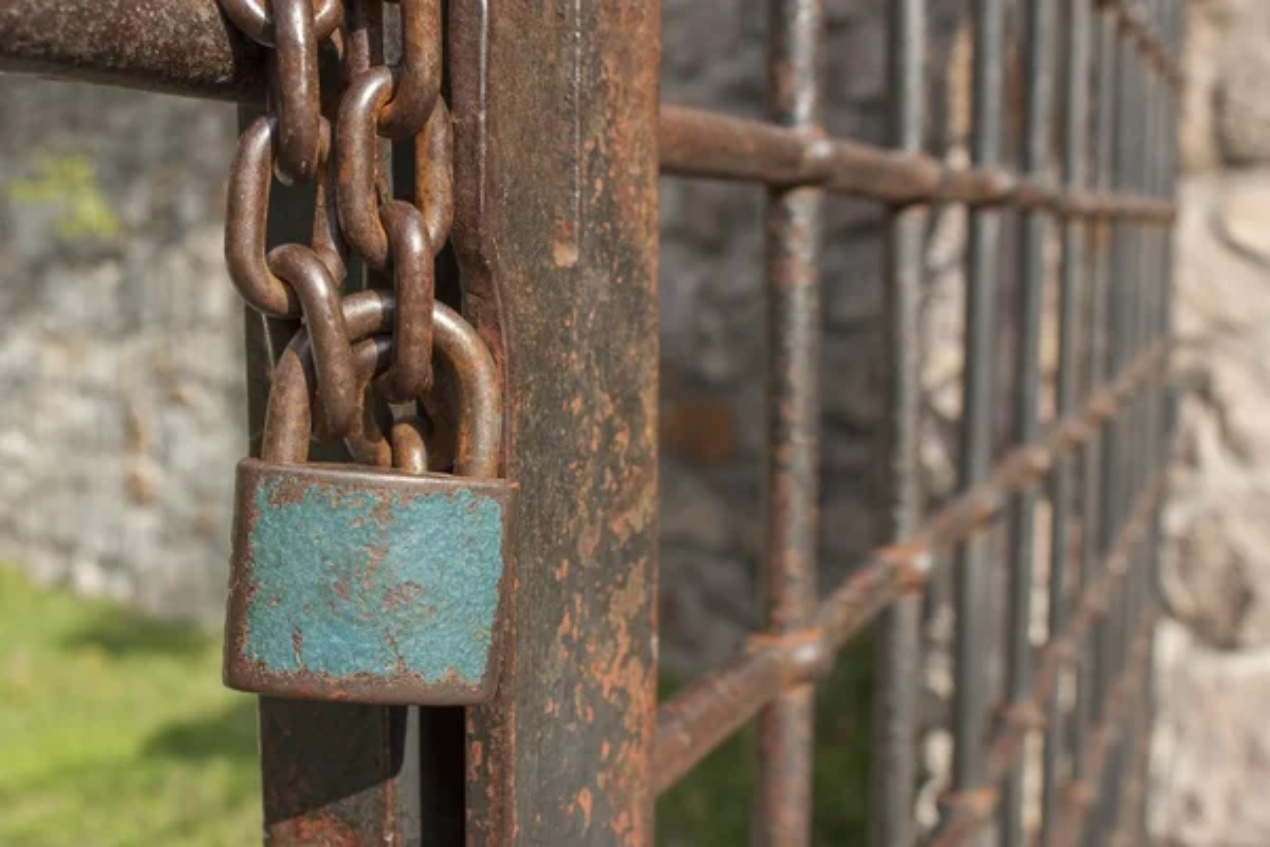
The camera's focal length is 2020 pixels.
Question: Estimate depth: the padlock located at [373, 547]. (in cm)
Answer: 39.8 centimeters

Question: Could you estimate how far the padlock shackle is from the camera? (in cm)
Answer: 41.4 centimeters

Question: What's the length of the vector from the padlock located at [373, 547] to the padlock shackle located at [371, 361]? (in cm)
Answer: 4.0 centimeters

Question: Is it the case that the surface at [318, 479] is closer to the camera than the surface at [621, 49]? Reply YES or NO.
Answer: YES

